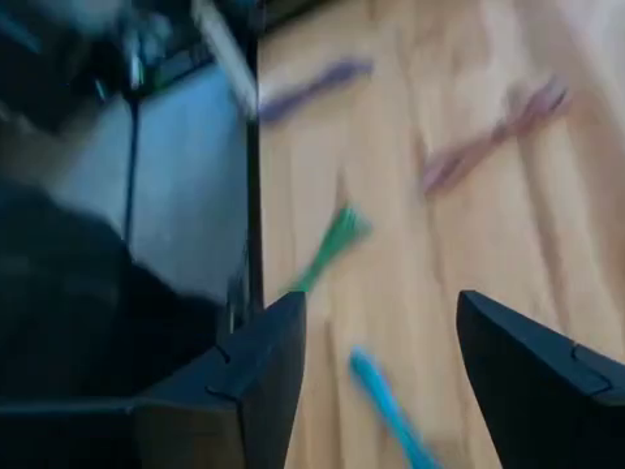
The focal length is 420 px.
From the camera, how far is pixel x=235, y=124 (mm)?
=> 627 mm
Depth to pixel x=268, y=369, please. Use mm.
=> 72 mm
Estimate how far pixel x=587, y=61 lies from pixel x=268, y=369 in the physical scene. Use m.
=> 0.441 m
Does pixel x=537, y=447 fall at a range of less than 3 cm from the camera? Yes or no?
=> no
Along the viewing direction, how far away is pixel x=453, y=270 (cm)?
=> 39.6 cm
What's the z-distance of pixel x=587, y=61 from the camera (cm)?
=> 37.1 cm
